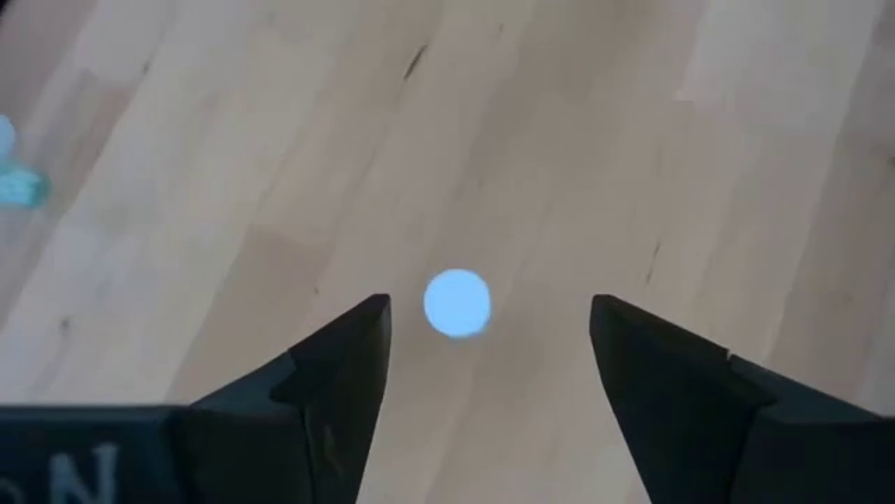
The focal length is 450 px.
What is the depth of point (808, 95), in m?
0.26
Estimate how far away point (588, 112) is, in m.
0.26
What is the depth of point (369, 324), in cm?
9.1
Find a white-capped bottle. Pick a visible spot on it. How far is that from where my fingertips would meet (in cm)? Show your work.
Where the fingertips would meet: at (493, 327), depth ≈ 10.9 cm
White-capped bottle: at (457, 304), depth ≈ 17.7 cm
Forward = object depth - fingertip depth = 17.7 - 10.9 = 6.8 cm
Right of the fingertips ≈ -0.7 cm
Down from the fingertips ≈ 0.3 cm
Total distance = √(forward² + right² + down²) = √(6.8² + (-0.7)² + 0.3²) = 6.8 cm
